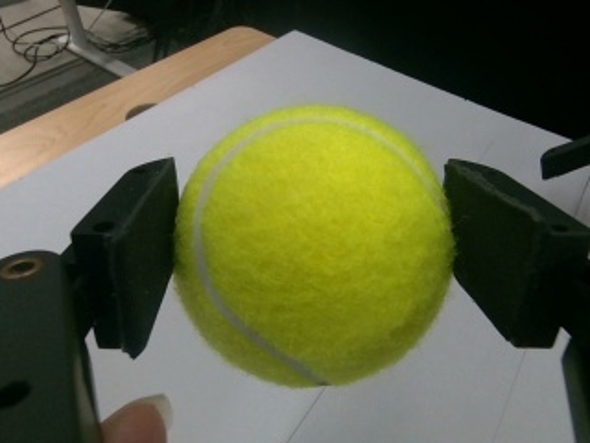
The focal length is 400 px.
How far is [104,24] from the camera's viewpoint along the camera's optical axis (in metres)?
1.977

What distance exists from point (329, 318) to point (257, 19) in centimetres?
158.5

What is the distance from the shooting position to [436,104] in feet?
1.515

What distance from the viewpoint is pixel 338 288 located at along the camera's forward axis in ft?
0.277

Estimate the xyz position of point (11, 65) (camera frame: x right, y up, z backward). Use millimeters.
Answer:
(-1229, 678, -1678)

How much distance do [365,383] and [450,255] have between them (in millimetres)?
169

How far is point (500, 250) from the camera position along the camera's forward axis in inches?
3.43

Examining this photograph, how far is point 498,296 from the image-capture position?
88 mm

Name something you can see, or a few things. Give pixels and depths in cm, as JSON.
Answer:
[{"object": "ball", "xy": [312, 246], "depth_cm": 8.4}]

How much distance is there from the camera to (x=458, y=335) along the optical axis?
27.2cm

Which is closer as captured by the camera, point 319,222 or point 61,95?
point 319,222

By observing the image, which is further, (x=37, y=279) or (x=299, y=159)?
(x=299, y=159)

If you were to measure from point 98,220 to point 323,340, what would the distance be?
53 mm

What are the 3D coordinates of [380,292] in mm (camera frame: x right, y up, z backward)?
(18, -15, -87)

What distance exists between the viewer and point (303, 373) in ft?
0.302

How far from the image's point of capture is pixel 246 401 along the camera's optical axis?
0.229 m

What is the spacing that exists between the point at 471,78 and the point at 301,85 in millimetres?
733

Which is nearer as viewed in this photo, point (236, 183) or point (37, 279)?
point (37, 279)
